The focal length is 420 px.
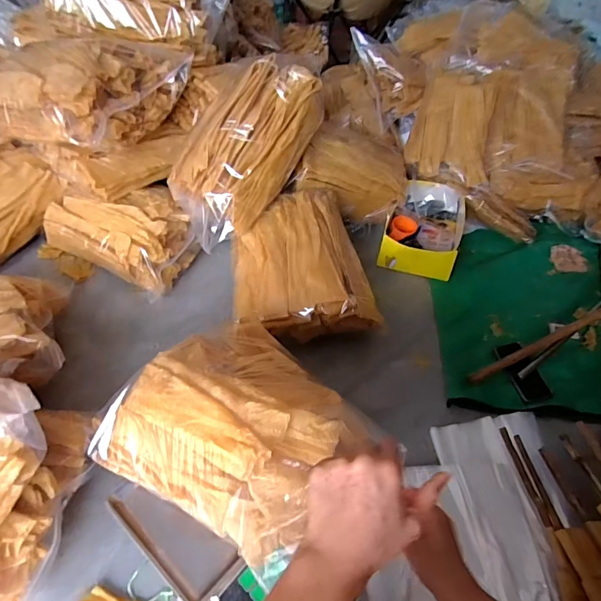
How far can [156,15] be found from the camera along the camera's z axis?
113.6 cm

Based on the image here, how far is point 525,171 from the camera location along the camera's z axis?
4.216 feet

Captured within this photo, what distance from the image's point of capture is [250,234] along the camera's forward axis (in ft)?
3.488

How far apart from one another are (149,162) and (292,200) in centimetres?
39.6

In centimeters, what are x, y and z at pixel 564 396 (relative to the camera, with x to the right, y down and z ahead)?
(62.5, 22.9, 94.3)

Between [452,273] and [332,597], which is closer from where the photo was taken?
[332,597]

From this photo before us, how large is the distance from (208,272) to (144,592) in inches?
30.53

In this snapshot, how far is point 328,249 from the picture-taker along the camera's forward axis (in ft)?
3.373

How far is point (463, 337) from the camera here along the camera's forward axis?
1066mm

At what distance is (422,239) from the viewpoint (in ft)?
4.179

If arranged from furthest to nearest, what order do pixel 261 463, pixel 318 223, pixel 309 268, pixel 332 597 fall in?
1. pixel 318 223
2. pixel 309 268
3. pixel 261 463
4. pixel 332 597

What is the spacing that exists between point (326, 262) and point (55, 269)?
0.788 metres

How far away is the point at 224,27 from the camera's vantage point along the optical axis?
135.9cm

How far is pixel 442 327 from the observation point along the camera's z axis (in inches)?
42.74

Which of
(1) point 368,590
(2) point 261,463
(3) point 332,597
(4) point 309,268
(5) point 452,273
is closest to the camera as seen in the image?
(3) point 332,597

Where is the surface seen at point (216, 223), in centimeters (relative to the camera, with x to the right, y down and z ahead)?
(-19.4, -17.9, 102.1)

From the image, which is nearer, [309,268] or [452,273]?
[309,268]

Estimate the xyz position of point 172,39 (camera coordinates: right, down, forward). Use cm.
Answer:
(-32.3, -66.4, 115.5)

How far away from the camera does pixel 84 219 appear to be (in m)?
1.154

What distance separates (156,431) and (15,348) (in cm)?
43.0

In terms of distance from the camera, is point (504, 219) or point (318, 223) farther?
point (504, 219)

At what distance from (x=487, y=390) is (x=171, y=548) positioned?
2.397 ft

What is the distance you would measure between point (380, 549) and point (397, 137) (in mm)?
1418
